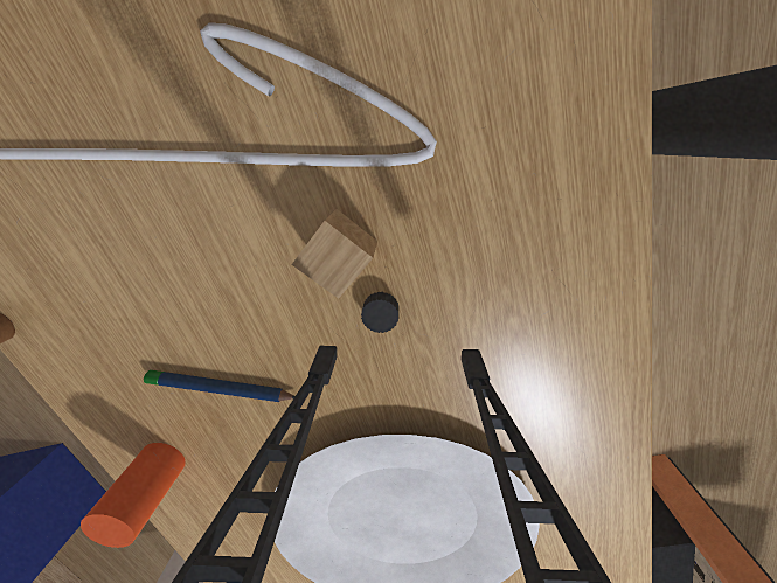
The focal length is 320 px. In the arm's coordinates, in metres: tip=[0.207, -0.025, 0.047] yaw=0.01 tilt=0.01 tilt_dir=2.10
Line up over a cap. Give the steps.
Cap: at (380, 312)
Where the gripper would land: (400, 300)
Error right in the image ≈ -0.014 m
Error up in the image ≈ -0.004 m
Image right, in the arm's axes = (cos(yaw), sin(yaw)) = (cos(0.01), sin(0.01)) = (1.000, 0.010)
Image up, in the arm's axes = (-sin(yaw), cos(yaw)) = (-0.010, 1.000)
Move = error right × image right + error up × image up = -0.014 × (1.000, 0.010) + (-0.004) × (-0.010, 1.000) = (-0.014, -0.004) m
Target = tip + move = (0.207, -0.025) + (-0.014, -0.004) = (0.193, -0.029) m
Length of the move = √((-0.014)² + (-0.004)²) = 0.015 m
Lined up before the move (within 0.02 m)? 0.015 < 0.02, so yes
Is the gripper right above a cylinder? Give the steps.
Cylinder: at (133, 497)
Where the gripper would land: (400, 300)
Error right in the image ≈ -0.208 m
Error up in the image ≈ -0.157 m
Image right, in the arm's axes = (cos(yaw), sin(yaw)) = (cos(0.01), sin(0.01)) = (1.000, 0.010)
Image up, in the arm's axes = (-sin(yaw), cos(yaw)) = (-0.010, 1.000)
Move = error right × image right + error up × image up = -0.208 × (1.000, 0.010) + (-0.157) × (-0.010, 1.000) = (-0.206, -0.159) m
Target = tip + move = (0.207, -0.025) + (-0.206, -0.159) = (0.001, -0.184) m
Length of the move = √((-0.206)² + (-0.159)²) = 0.260 m
Lined up (within 0.02 m)? 0.260 ≥ 0.02, so no
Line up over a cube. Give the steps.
Cube: at (337, 254)
Where the gripper would land: (400, 300)
Error right in the image ≈ -0.038 m
Error up in the image ≈ 0.046 m
Image right, in the arm's axes = (cos(yaw), sin(yaw)) = (cos(0.01), sin(0.01)) = (1.000, 0.010)
Image up, in the arm's axes = (-sin(yaw), cos(yaw)) = (-0.010, 1.000)
Move = error right × image right + error up × image up = -0.038 × (1.000, 0.010) + 0.046 × (-0.010, 1.000) = (-0.038, 0.046) m
Target = tip + move = (0.207, -0.025) + (-0.038, 0.046) = (0.169, 0.021) m
Length of the move = √((-0.038)² + 0.046²) = 0.060 m
Lined up before the move (within 0.02 m)? 0.060 ≥ 0.02, so no
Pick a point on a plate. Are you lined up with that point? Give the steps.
Plate: at (400, 516)
Where the gripper would land: (400, 300)
Error right in the image ≈ 0.005 m
Error up in the image ≈ -0.238 m
Image right, in the arm's axes = (cos(yaw), sin(yaw)) = (cos(0.01), sin(0.01)) = (1.000, 0.010)
Image up, in the arm's axes = (-sin(yaw), cos(yaw)) = (-0.010, 1.000)
Move = error right × image right + error up × image up = 0.005 × (1.000, 0.010) + (-0.238) × (-0.010, 1.000) = (0.007, -0.238) m
Target = tip + move = (0.207, -0.025) + (0.007, -0.238) = (0.214, -0.263) m
Length of the move = √(0.007² + (-0.238)²) = 0.238 m
Lined up (within 0.02 m)? 0.238 ≥ 0.02, so no
